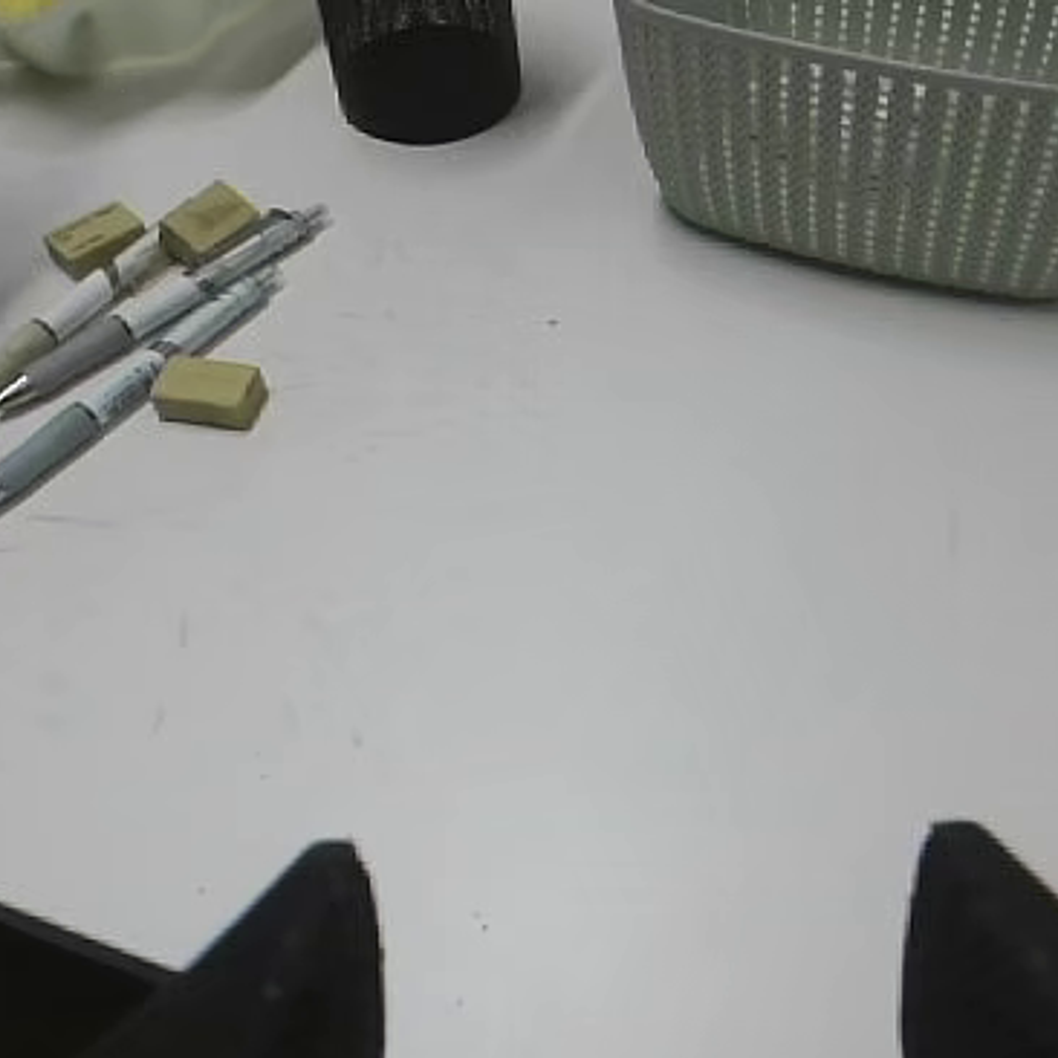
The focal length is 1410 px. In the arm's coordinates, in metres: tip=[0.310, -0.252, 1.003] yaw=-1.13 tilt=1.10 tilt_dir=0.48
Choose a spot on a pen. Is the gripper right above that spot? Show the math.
Pen: at (91, 417)
Going straight down, the gripper lands: below the image
Offset right in the image ~ -0.198 m
Offset up in the image ~ 0.310 m
Image right, in the arm's axes = (cos(yaw), sin(yaw)) = (cos(-1.13), sin(-1.13)) = (0.427, -0.904)
Image up, in the arm's axes = (-sin(yaw), cos(yaw)) = (0.904, 0.427)
Move = offset right * image right + offset up * image up = -0.198 * (0.427, -0.904) + 0.310 * (0.904, 0.427) = (0.196, 0.311) m
Goal = tip + move = (0.310, -0.252) + (0.196, 0.311) = (0.506, 0.059) m
Length of the move = sqrt(0.196**2 + 0.311**2) = 0.368 m
Lined up (within 0.02 m)? 0.368 >= 0.02, so no
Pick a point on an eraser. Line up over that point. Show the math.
Eraser: at (200, 391)
Going straight down, the gripper lands: below the image
Offset right in the image ~ -0.160 m
Offset up in the image ~ 0.315 m
Image right, in the arm's axes = (cos(yaw), sin(yaw)) = (cos(-1.13), sin(-1.13)) = (0.427, -0.904)
Image up, in the arm's axes = (-sin(yaw), cos(yaw)) = (0.904, 0.427)
Move = offset right * image right + offset up * image up = -0.160 * (0.427, -0.904) + 0.315 * (0.904, 0.427) = (0.216, 0.279) m
Goal = tip + move = (0.310, -0.252) + (0.216, 0.279) = (0.526, 0.027) m
Length of the move = sqrt(0.216**2 + 0.279**2) = 0.353 m
Lined up before moving (within 0.02 m)? 0.353 >= 0.02, so no
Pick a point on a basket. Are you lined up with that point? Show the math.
Basket: at (978, 145)
Going straight down, the gripper lands: below the image
Offset right in the image ~ 0.103 m
Offset up in the image ~ 0.350 m
Image right, in the arm's axes = (cos(yaw), sin(yaw)) = (cos(-1.13), sin(-1.13)) = (0.427, -0.904)
Image up, in the arm's axes = (-sin(yaw), cos(yaw)) = (0.904, 0.427)
Move = offset right * image right + offset up * image up = 0.103 * (0.427, -0.904) + 0.350 * (0.904, 0.427) = (0.360, 0.056) m
Goal = tip + move = (0.310, -0.252) + (0.360, 0.056) = (0.670, -0.196) m
Length of the move = sqrt(0.360**2 + 0.056**2) = 0.364 m
Lined up (within 0.02 m)? 0.364 >= 0.02, so no
